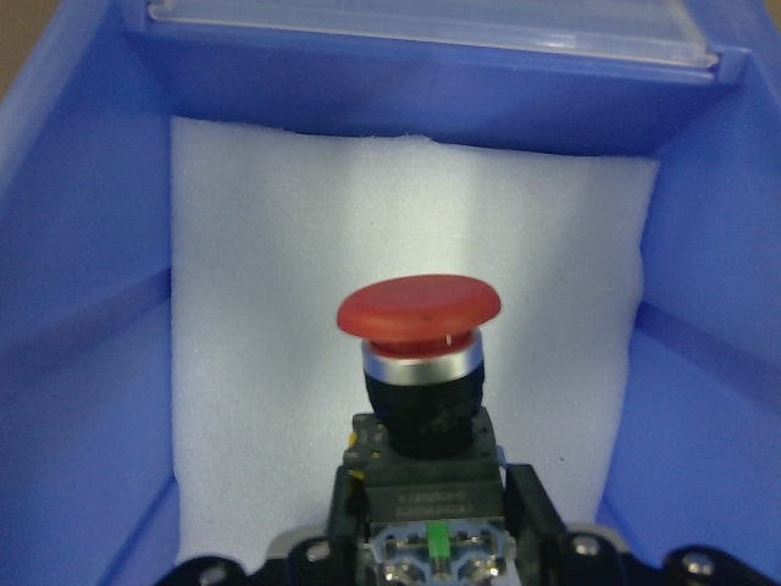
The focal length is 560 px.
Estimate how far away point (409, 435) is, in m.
0.140
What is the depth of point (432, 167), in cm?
20.9
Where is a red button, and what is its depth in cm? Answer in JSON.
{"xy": [424, 314], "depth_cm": 13.3}
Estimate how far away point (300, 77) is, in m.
0.176
